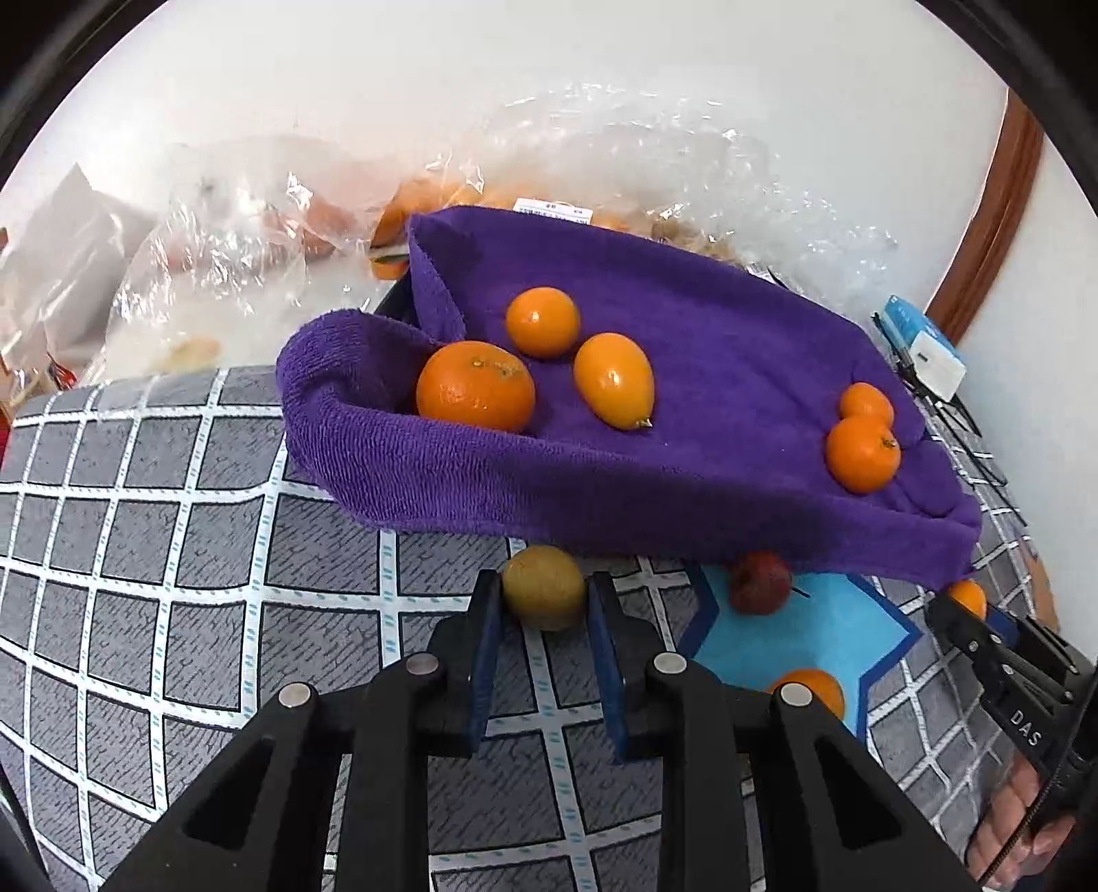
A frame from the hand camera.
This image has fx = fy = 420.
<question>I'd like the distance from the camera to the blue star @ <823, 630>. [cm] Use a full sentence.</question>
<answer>The distance from the camera to the blue star @ <823, 630> is 13.5 centimetres.</answer>
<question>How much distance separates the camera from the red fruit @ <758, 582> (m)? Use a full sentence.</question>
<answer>From where the picture was taken, the red fruit @ <758, 582> is about 0.123 metres away.</answer>
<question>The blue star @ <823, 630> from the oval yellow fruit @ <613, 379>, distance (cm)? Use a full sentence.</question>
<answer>From the blue star @ <823, 630> to the oval yellow fruit @ <613, 379> it is 13.3 centimetres.</answer>
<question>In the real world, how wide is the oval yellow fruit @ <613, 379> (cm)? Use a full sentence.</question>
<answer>The oval yellow fruit @ <613, 379> is approximately 3.0 centimetres in width.</answer>
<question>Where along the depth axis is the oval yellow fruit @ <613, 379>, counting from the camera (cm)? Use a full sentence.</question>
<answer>The depth of the oval yellow fruit @ <613, 379> is 15.6 centimetres.</answer>
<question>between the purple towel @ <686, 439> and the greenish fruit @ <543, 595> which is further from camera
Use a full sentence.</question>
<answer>Depth comparison of the purple towel @ <686, 439> and the greenish fruit @ <543, 595>: the farther is the purple towel.</answer>
